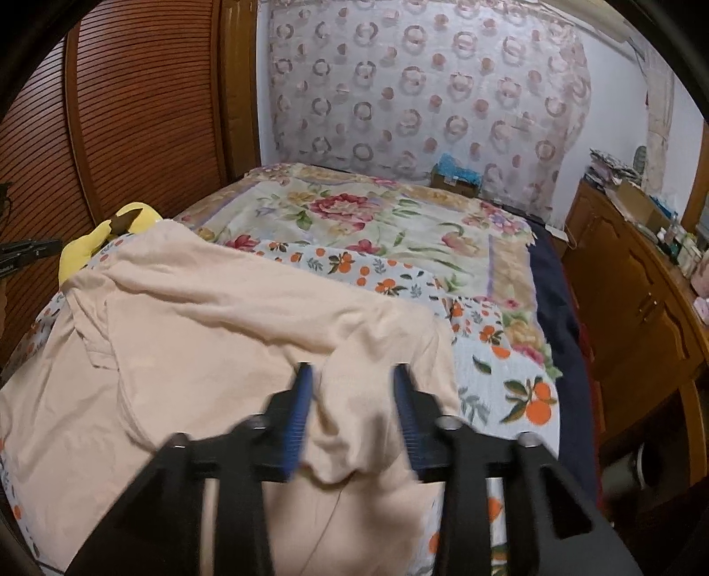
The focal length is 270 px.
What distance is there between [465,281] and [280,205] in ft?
2.547

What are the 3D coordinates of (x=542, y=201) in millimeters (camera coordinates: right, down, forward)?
(1314, -710, 1500)

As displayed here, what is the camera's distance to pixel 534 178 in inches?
56.29

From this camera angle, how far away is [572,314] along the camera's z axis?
2.323 ft

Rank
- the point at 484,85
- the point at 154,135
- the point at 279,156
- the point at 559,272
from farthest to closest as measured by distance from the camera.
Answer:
1. the point at 279,156
2. the point at 484,85
3. the point at 559,272
4. the point at 154,135

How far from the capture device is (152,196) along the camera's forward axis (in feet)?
2.516

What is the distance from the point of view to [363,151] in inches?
70.15

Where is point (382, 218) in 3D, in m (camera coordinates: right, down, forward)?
(0.115, -0.324, 1.016)

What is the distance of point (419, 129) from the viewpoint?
1.539 metres

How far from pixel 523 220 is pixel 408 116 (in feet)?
3.384

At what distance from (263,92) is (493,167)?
1.750 meters

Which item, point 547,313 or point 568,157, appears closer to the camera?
point 547,313

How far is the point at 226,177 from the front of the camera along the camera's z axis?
112.6 centimetres

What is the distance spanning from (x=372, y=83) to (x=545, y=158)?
1.239m

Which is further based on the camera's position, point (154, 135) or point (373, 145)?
point (373, 145)

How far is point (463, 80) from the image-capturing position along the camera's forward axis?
1204 millimetres

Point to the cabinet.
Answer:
[638,301]

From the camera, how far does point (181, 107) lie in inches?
27.56
